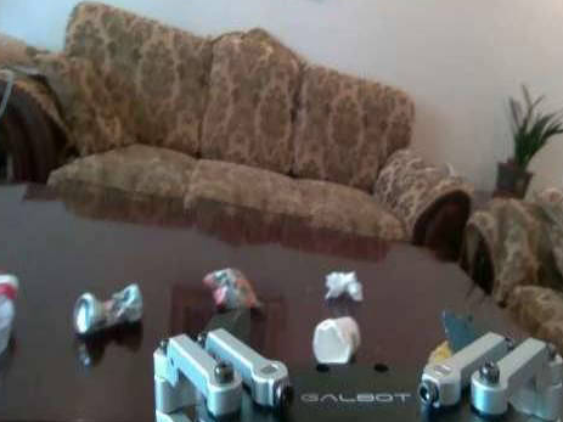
**Question:** How far away from the viewer does the spot at pixel (414, 333) sit? Use metres. Reply in plain English.
**Answer:** Looks like 1.00 m.

**Question:** What's the camera's distance to the spot at pixel (456, 176)? Use metres. Reply in plain English.
**Answer:** Approximately 1.97 m.

**Question:** Find the real distance, not the image one, between the spot at pixel (414, 333) and the spot at pixel (456, 176). Use metres. Reply in plain English.
**Answer:** About 1.19 m.

**Question:** From the spot at pixel (290, 218), how far is the spot at pixel (422, 69)? Use metres. Reply in plain English.
**Answer:** I get 1.57 m.

**Question:** What's the camera depth reading for the spot at pixel (422, 69)? Use metres. Reply in plain English.
**Answer:** Close to 2.77 m.

